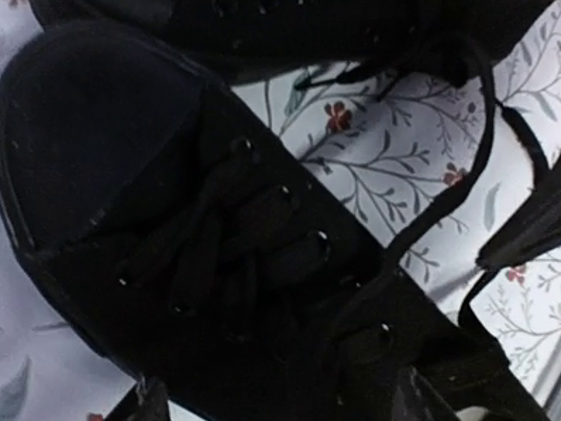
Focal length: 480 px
Operator: Given 24cm, is the surface at [347, 356] nearer the camera than that? Format: JSON
Robot: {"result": true}
Operator: What's the range from the camera to the surface at [443, 240]? (in cm) Format: JSON
Robot: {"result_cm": 22.5}
Operator: How far do you reckon the surface at [159, 133] is from the surface at [48, 399]? (in cm) Format: JSON
Robot: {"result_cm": 10.2}
Operator: So which is further, the surface at [48, 399] or the surface at [424, 410]? Format: JSON
Robot: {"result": "surface at [48, 399]"}
